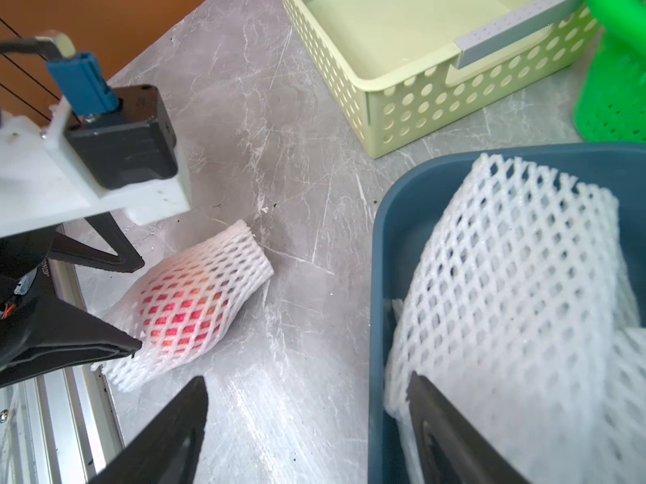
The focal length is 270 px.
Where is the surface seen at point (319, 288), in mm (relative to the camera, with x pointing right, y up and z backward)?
(-4, -35, -221)

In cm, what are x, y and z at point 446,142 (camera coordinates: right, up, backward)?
(10.8, 8.3, -24.4)

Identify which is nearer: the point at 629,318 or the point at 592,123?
the point at 629,318

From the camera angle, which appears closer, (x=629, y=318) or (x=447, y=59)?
(x=629, y=318)

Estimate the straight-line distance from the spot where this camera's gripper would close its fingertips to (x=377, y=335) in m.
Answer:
0.052

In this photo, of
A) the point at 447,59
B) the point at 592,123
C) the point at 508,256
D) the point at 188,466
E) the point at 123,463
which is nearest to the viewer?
the point at 123,463

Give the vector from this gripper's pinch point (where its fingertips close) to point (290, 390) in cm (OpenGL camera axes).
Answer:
(-2.0, -5.2, -10.2)

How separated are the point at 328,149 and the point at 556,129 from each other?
18.8 cm

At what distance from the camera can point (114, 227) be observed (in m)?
0.187

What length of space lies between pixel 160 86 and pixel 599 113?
18.92 inches

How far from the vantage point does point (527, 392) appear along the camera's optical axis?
108 mm

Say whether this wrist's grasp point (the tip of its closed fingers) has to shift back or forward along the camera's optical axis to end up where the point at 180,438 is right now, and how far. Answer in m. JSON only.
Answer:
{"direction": "back", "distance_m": 0.020}

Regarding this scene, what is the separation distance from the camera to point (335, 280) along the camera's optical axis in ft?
0.724

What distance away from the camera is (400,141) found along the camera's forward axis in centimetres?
24.0

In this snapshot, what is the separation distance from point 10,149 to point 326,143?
22.2 centimetres

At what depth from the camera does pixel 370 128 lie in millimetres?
214

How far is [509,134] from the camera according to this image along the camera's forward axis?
0.769 feet

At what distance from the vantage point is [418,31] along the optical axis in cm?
30.1

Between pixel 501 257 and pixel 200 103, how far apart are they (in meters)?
0.369

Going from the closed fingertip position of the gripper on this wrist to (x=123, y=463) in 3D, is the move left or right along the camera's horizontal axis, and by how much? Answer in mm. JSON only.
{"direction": "left", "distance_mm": 40}

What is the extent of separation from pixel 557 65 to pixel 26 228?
0.375 metres

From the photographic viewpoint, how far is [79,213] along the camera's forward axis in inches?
4.59

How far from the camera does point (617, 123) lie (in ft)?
0.586

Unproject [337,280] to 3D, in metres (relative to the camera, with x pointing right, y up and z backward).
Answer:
(0.011, -0.028, -0.220)

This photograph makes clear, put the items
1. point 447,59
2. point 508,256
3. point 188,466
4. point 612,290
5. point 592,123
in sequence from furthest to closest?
1. point 592,123
2. point 447,59
3. point 508,256
4. point 612,290
5. point 188,466

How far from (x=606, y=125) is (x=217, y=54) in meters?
0.427

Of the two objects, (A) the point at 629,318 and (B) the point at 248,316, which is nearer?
(A) the point at 629,318
